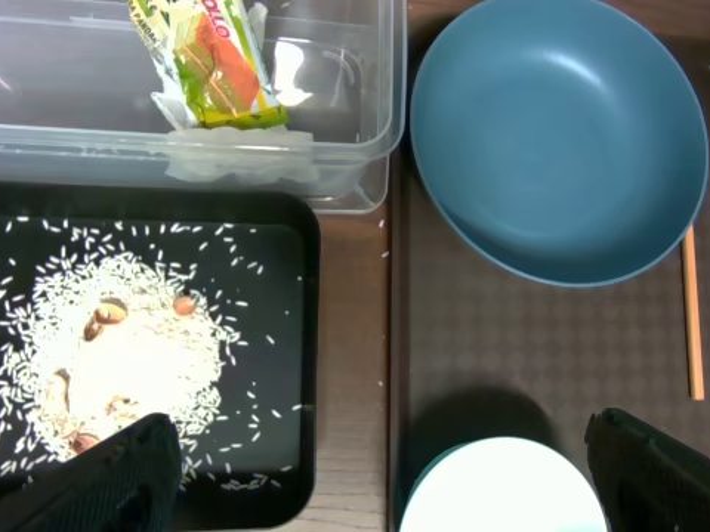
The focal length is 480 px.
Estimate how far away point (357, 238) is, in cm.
32.7
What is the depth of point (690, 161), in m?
0.320
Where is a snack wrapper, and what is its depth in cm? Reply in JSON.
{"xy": [194, 31], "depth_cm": 25.1}
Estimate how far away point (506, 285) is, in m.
0.333
